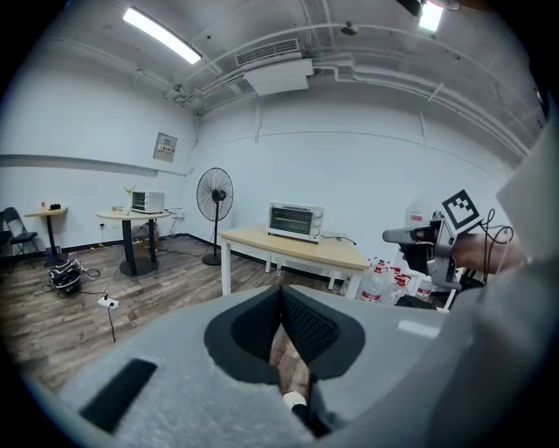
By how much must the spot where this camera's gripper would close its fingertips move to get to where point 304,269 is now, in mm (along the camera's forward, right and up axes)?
(1743, 366, -661)

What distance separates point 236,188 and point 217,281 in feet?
5.000

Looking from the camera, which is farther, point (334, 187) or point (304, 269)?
point (304, 269)

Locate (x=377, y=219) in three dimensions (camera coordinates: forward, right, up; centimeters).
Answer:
(147.9, 128.3, 2.9)

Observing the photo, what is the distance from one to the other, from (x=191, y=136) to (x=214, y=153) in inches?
38.21

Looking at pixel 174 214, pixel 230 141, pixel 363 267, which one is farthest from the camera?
pixel 174 214

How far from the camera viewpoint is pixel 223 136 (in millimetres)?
2299

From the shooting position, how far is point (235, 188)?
2.232 m

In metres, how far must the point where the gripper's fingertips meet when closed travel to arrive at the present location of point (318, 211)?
0.833

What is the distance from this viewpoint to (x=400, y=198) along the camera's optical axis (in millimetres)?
1347

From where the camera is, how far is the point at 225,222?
234.9 cm

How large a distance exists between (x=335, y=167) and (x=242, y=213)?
1.618 m

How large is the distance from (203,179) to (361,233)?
7.396ft

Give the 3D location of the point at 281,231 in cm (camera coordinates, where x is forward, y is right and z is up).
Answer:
(101.3, 2.1, -7.7)

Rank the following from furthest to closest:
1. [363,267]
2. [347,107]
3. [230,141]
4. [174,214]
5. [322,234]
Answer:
[174,214] → [230,141] → [347,107] → [322,234] → [363,267]

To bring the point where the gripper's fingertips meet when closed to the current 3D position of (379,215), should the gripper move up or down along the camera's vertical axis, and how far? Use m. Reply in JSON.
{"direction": "up", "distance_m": 0.128}

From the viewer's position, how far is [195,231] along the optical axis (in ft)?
8.870

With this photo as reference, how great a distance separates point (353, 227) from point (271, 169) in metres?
1.468

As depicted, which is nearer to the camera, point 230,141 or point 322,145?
point 322,145

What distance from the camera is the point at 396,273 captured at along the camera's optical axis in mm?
1060

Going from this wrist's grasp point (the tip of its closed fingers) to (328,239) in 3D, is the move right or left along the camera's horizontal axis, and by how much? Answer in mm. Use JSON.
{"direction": "right", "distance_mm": 440}

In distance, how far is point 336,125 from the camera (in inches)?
62.04

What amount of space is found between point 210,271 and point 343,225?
1.924 m

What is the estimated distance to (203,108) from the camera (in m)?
2.261

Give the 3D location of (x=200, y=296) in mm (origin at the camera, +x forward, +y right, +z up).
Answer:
(1145, -817, -779)

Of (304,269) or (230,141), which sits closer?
(304,269)

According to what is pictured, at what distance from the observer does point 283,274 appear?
1.855 meters
